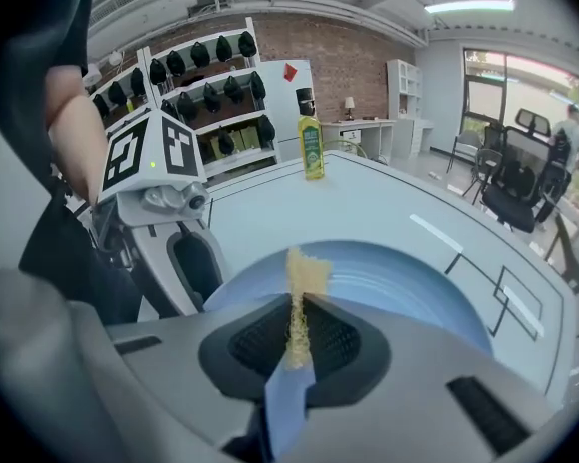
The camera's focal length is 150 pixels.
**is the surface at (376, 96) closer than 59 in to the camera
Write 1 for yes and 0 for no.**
0

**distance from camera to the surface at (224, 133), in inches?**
Roughly 46.6 in.

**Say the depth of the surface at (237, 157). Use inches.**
Roughly 60.1 in.

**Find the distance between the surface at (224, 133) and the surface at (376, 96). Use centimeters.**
Roughly 287.6 cm.

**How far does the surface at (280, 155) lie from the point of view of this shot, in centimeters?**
Roughly 160.8 cm.

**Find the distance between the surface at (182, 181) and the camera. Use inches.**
Roughly 4.6 in.

